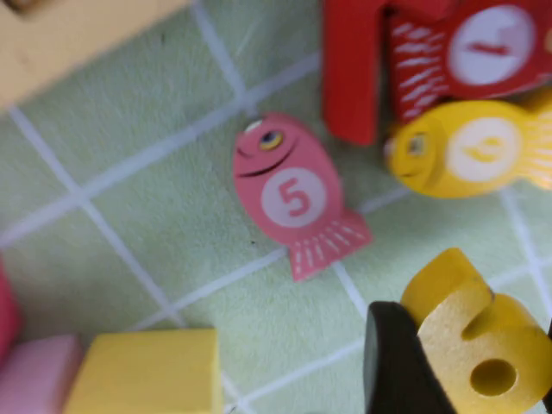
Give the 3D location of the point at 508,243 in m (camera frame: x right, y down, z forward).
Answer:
(0.063, 0.009, 0.145)

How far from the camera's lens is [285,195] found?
12.0 centimetres

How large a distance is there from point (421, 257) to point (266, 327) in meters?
0.048

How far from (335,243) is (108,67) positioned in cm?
6.6

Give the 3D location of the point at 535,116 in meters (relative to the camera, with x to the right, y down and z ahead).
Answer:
(0.057, -0.021, 0.117)

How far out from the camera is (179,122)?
0.124m

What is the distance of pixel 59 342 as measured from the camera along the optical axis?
14.4 centimetres

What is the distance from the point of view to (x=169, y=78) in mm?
119

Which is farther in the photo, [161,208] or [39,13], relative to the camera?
[161,208]

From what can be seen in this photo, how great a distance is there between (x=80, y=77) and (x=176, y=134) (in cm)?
2.4

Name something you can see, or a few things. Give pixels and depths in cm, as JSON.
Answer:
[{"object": "red fish tile", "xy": [469, 44], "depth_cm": 10.8}]

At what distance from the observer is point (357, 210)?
137mm

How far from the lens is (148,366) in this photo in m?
0.137

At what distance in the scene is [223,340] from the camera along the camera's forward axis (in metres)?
0.151

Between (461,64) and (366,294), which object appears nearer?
(461,64)

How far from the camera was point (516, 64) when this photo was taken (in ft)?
0.363
